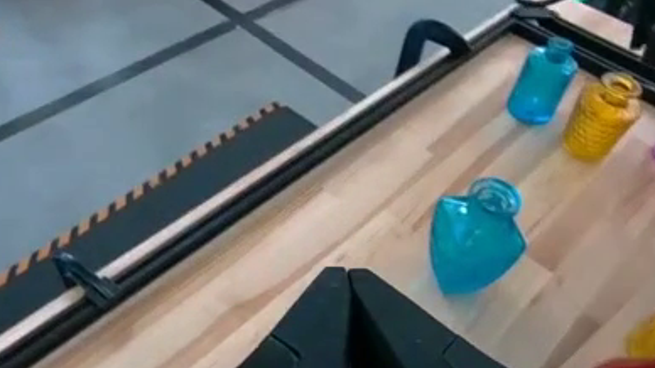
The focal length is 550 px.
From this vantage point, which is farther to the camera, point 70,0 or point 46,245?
point 70,0

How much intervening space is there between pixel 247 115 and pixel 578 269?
60.70 inches

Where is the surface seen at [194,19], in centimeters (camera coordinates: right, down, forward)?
(-57.8, -71.5, 236.4)

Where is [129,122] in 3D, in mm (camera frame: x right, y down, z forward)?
(-700, -217, 1900)

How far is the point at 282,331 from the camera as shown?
0.07m

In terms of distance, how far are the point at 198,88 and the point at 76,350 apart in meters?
1.69

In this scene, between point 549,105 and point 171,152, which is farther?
point 171,152

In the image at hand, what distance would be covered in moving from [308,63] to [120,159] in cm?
85.7

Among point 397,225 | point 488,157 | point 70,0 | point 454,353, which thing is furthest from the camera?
point 70,0

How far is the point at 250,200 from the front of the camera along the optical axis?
60.3cm

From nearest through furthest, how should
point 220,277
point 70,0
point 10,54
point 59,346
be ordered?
point 59,346
point 220,277
point 10,54
point 70,0

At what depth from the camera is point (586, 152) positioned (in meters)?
0.71

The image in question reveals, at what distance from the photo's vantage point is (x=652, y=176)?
0.71 metres

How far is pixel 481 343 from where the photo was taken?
20.77 inches

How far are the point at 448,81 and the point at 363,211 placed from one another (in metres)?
0.28

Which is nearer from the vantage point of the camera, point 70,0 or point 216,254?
point 216,254

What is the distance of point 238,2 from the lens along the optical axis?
2.49 metres

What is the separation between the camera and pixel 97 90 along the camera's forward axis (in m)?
2.00

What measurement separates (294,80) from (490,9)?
3.701ft

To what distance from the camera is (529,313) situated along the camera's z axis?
1.827ft

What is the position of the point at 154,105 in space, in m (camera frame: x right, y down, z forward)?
(-0.633, -0.286, 1.974)

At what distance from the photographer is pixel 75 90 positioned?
198.4 centimetres

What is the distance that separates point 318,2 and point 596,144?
2057 mm
